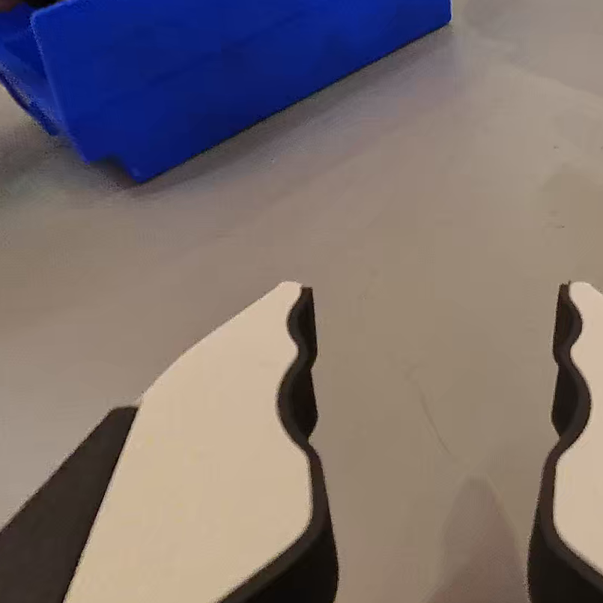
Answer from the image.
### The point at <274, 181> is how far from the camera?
0.36 meters

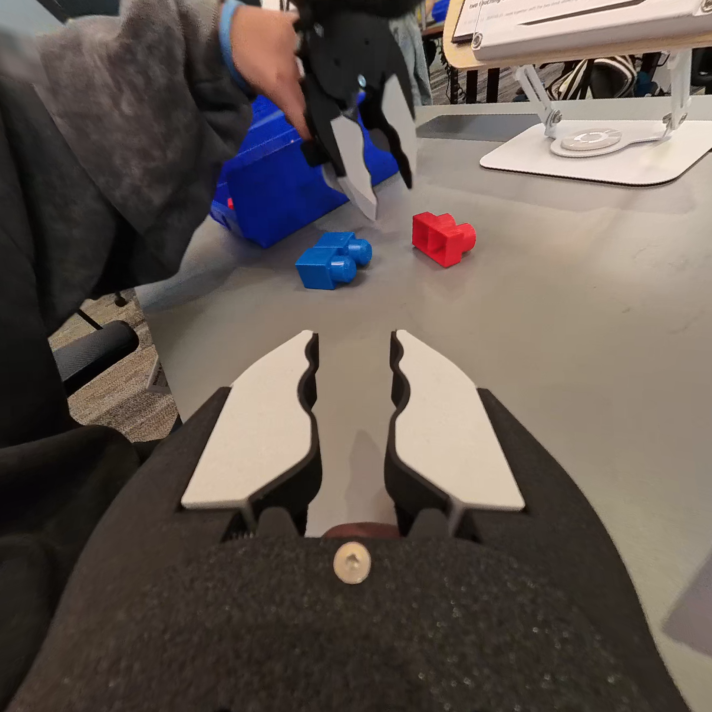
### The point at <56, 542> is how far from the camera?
0.21 meters

